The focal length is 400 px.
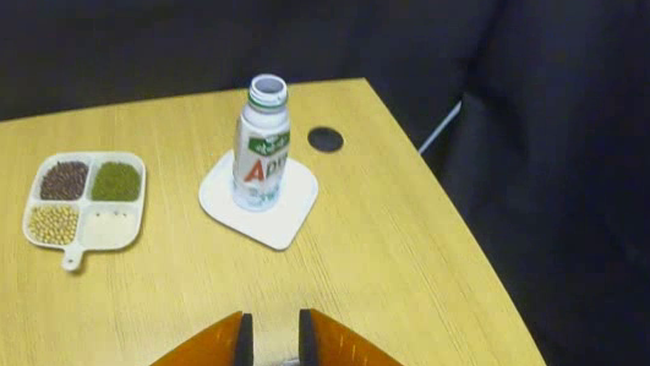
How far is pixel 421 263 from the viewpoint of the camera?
0.521 meters

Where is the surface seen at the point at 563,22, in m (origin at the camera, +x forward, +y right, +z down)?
(0.572, 0.438, -0.315)

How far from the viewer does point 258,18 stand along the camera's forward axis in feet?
1.864

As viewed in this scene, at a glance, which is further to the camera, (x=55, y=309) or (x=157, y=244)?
(x=157, y=244)

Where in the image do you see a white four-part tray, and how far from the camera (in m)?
(86, 201), 0.453 m

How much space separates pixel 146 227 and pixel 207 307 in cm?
14.6

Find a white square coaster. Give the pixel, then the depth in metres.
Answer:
[260,209], 0.519 metres

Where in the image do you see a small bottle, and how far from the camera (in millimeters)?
(261, 143), 412 millimeters

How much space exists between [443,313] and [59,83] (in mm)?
679

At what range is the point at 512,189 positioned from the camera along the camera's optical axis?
2.688 ft

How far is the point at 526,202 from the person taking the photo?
31.51 inches

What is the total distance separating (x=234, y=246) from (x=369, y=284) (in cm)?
17.5

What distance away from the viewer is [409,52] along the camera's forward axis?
73.5 centimetres

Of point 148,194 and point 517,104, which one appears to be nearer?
point 148,194

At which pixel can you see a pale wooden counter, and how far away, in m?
(419, 280), 0.502 m

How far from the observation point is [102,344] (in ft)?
1.152

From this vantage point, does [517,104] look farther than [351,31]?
Yes

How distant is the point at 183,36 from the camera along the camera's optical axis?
1.770 feet

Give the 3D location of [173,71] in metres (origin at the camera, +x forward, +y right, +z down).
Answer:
(0.596, -0.245, -0.208)

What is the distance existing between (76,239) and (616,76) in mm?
867

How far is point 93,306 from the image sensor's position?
14.90 inches
